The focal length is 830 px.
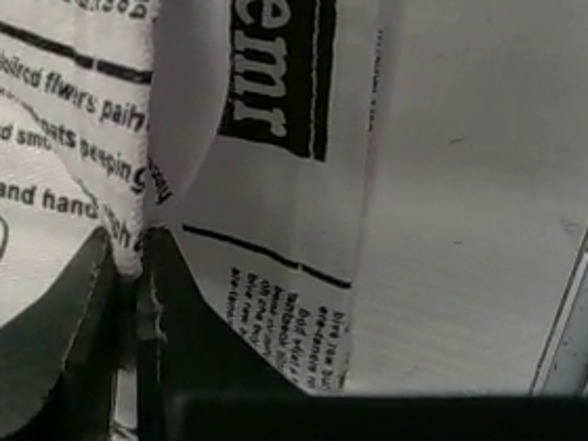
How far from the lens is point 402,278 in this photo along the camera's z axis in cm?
20.2

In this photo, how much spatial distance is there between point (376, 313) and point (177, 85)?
0.09m

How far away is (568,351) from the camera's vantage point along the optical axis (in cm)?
20.5

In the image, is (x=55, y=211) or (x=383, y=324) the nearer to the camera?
(x=55, y=211)

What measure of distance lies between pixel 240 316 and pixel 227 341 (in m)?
0.12

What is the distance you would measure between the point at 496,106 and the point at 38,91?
9.4 cm

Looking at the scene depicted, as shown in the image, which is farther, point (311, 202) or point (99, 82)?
point (311, 202)

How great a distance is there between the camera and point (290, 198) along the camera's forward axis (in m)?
0.20

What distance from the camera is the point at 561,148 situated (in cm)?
17.8

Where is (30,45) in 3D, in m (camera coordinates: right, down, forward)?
(-0.052, -0.035, 0.156)

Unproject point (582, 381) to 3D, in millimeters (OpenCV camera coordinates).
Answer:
(67, 37, 209)

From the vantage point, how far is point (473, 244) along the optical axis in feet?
0.64

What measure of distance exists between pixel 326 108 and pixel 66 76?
0.06 meters

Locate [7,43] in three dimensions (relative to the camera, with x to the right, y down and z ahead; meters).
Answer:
(-0.058, -0.036, 0.160)

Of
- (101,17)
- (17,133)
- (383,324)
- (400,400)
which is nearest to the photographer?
(400,400)

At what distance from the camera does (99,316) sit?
0.10 m

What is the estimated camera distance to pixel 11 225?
18.2cm

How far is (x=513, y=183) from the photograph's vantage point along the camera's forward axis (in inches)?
7.24

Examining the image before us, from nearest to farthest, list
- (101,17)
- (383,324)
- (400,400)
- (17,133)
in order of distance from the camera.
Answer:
(400,400) → (101,17) → (17,133) → (383,324)

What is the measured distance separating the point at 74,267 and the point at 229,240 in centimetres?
8.6

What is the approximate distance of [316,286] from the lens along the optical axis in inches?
8.09

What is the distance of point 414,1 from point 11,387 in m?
0.12

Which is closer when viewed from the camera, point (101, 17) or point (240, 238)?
point (101, 17)
